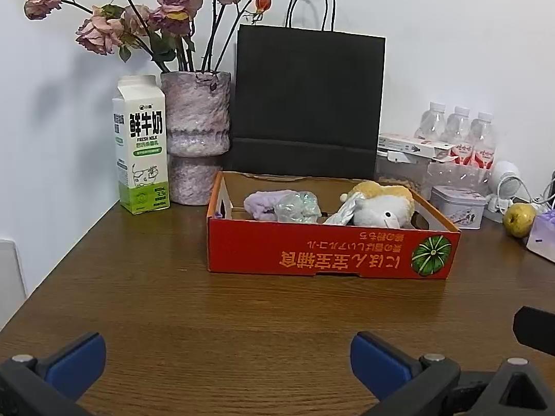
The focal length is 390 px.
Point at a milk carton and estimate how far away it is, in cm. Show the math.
Position in the image: (141, 144)
Edges: (115, 146), (166, 143)
Size in pixels = √((166 − 115)² + (146 − 143)²) = 51 px
True size ≈ 8.8 cm
Distance from the camera = focal length × true size / size in pixels = 390 × 8.8 / 51 = 67.3 cm
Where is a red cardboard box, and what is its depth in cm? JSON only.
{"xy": [334, 252], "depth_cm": 45.4}
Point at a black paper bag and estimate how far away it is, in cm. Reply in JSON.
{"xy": [308, 103], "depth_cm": 61.7}
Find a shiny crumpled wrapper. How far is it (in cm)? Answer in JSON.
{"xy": [298, 209], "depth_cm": 53.1}
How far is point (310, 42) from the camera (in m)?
0.58
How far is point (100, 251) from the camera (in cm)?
52.1
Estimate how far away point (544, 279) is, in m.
0.46
